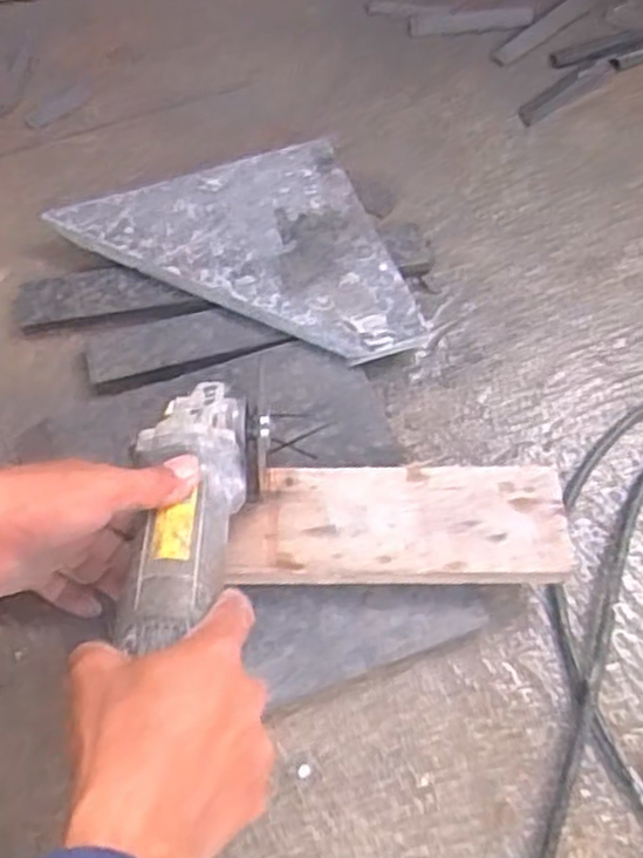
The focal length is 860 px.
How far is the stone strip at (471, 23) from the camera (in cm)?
93.1
